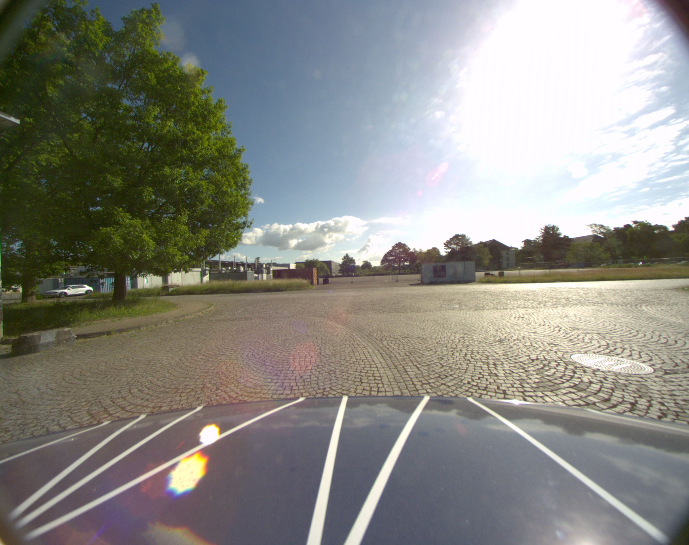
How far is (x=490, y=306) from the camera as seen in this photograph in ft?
31.6

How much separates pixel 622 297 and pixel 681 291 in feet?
19.3

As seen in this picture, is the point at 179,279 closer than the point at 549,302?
No

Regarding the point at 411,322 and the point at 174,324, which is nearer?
the point at 411,322

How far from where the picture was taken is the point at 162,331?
8.00 m

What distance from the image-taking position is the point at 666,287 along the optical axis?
1459 cm

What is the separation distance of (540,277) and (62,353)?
33619 millimetres

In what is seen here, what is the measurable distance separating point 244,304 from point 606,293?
19.8m

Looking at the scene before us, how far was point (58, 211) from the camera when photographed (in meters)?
13.3

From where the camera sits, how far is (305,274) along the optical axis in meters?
34.8

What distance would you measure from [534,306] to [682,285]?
51.8 ft

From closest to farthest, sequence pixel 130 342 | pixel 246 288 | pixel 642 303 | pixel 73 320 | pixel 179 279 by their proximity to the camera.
pixel 130 342 < pixel 73 320 < pixel 642 303 < pixel 246 288 < pixel 179 279

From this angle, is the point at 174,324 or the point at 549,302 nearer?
the point at 174,324

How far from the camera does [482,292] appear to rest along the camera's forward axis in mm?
15114

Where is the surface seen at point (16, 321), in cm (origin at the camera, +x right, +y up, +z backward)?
(-1074, -150, -788)

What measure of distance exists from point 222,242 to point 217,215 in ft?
9.64

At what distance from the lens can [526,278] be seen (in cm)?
2530

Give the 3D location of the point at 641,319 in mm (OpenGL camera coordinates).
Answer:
(7938, -1180, -6490)

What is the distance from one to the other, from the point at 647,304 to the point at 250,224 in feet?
58.4

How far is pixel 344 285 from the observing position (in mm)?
30740

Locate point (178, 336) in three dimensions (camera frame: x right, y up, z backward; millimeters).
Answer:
(-4871, -1781, -7043)

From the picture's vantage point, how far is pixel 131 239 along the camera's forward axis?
918cm

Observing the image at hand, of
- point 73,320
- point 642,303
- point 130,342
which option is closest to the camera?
point 130,342
